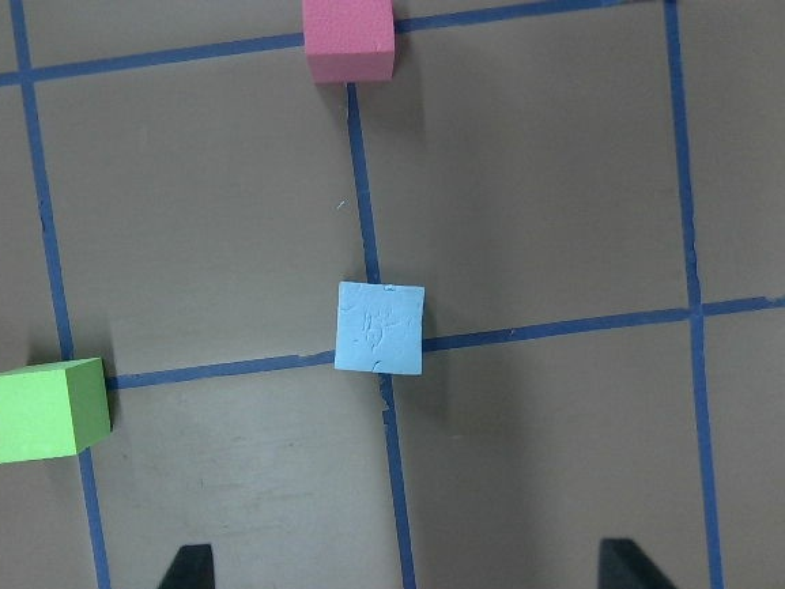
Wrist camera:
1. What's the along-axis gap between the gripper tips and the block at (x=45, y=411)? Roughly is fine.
0.27 meters
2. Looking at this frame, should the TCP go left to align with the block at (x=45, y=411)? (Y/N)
Y
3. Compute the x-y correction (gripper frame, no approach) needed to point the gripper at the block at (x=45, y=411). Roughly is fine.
left 0.22 meters and down 0.03 meters
